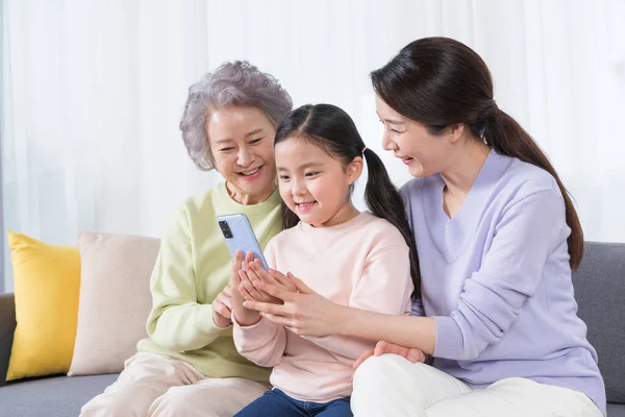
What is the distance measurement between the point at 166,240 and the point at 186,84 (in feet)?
6.00

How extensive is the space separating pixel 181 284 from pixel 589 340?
3.47 feet

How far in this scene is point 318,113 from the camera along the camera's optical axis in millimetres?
1918

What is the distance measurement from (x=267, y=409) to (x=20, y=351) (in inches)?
51.4

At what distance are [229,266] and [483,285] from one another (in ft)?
2.23

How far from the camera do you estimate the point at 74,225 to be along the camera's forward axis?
4055 mm

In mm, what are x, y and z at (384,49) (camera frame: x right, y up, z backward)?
(293, 642, -3545)

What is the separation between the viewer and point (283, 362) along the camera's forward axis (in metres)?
1.89

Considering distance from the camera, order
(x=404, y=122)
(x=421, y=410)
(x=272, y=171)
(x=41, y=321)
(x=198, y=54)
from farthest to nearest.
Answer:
(x=198, y=54) > (x=41, y=321) > (x=272, y=171) > (x=404, y=122) > (x=421, y=410)

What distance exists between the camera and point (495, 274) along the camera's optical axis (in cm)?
171

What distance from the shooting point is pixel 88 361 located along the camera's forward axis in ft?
9.08

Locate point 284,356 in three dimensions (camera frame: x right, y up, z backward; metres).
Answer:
(-0.06, -0.32, -1.91)

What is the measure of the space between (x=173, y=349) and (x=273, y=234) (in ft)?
1.20

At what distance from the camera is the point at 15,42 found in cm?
405

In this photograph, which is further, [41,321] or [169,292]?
[41,321]

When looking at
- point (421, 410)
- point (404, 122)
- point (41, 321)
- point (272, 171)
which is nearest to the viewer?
point (421, 410)

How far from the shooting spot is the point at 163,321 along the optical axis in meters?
2.09

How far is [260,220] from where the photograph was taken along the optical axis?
2160 millimetres

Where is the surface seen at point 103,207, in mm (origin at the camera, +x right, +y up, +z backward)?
(-961, 2, -4031)

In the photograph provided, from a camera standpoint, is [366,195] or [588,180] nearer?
[366,195]

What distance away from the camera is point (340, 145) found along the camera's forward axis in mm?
1910

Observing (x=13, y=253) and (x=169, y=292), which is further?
(x=13, y=253)

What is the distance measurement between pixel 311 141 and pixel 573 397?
2.43 feet
